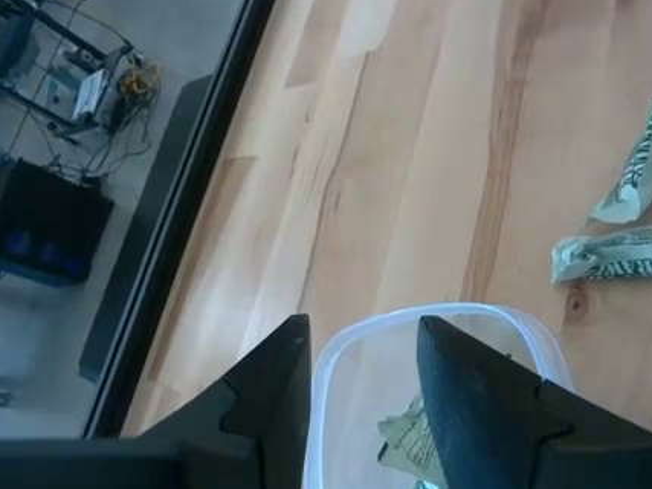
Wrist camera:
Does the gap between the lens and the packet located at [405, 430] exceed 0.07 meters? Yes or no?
Yes.

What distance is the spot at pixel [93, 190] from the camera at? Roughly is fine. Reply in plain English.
Around 2.5 meters.

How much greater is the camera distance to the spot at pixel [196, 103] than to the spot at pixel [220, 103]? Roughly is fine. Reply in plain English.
Just about 1.9 meters.

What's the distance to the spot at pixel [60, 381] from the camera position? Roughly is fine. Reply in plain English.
That's 2.2 meters.

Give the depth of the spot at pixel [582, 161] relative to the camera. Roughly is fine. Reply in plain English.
Its depth is about 0.2 meters.

